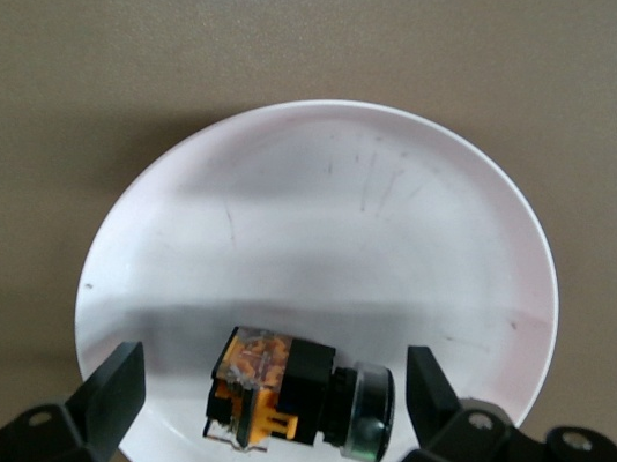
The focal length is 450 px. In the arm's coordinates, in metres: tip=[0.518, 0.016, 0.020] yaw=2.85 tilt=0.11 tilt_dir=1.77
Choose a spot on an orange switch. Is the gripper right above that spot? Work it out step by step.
Orange switch: at (295, 388)
Going straight down, the gripper lands at: (279, 323)
Offset right in the image ≈ 0.006 m
Offset up in the image ≈ -0.009 m
Image right, in the arm's axes = (cos(yaw), sin(yaw)) = (cos(2.85), sin(2.85)) = (-0.958, 0.287)
Image up, in the arm's axes = (-sin(yaw), cos(yaw)) = (-0.287, -0.958)
Move = offset right * image right + offset up * image up = 0.006 * (-0.958, 0.287) + (-0.009) * (-0.287, -0.958) = (-0.003, 0.010) m
Target = tip + move = (0.518, 0.016) + (-0.003, 0.010) = (0.515, 0.026) m
Distance to move = sqrt((-0.003)^2 + 0.010^2) = 0.010 m
Lined up (within 0.02 m)? 0.010 < 0.02, so yes
